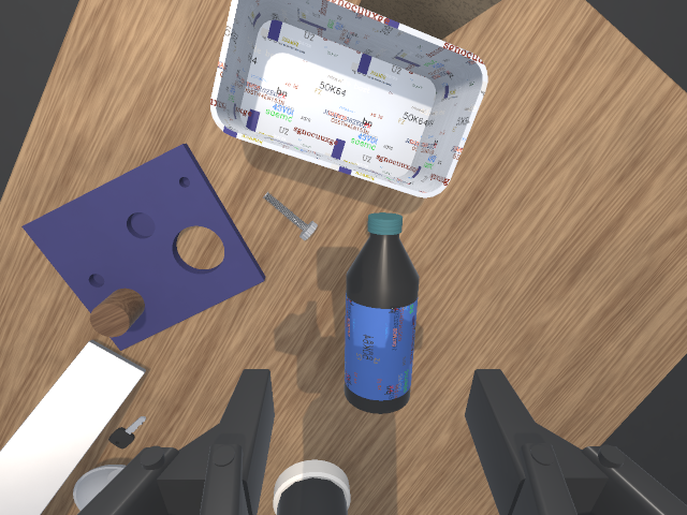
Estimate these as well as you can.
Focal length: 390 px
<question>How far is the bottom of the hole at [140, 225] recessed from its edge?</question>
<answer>0.9 cm</answer>
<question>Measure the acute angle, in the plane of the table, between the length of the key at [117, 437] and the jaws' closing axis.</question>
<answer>42 deg</answer>
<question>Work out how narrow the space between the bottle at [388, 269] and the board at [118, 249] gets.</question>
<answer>7.7 cm</answer>
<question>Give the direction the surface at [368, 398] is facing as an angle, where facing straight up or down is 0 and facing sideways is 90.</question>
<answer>25 deg</answer>
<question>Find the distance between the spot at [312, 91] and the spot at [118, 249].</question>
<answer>21.9 cm</answer>
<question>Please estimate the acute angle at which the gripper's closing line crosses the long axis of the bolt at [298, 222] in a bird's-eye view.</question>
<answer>42 deg</answer>
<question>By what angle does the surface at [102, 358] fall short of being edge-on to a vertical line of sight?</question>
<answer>60 deg</answer>
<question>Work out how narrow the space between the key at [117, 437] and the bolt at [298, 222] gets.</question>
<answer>26.0 cm</answer>
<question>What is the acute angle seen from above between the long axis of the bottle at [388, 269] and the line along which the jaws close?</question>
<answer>90 deg</answer>
